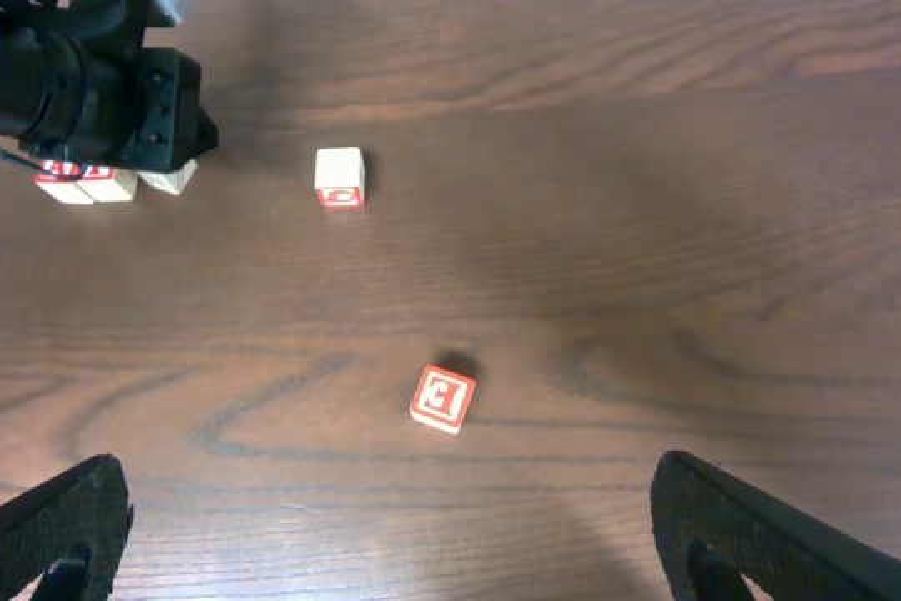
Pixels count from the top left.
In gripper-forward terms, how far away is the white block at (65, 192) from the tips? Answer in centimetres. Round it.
Around 32 centimetres

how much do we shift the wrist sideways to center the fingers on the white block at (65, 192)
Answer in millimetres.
238 millimetres to the left

